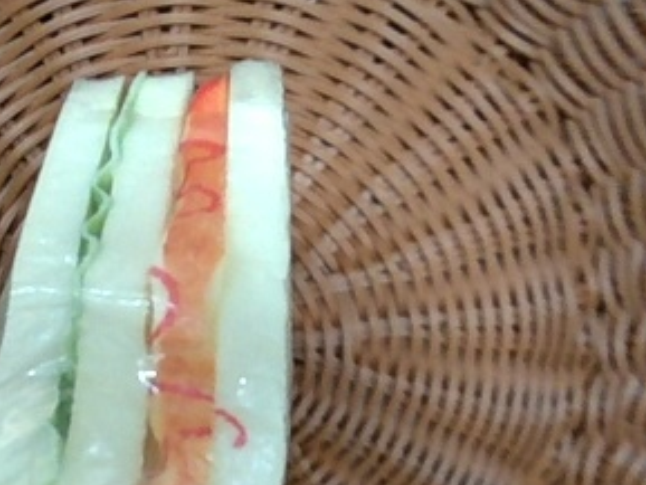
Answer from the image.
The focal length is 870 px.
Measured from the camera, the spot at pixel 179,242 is 0.16 m away.
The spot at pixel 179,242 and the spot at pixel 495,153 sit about 0.11 m from each other.
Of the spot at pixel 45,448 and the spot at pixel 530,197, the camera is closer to the spot at pixel 45,448.
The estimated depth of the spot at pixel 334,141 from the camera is 0.24 m.
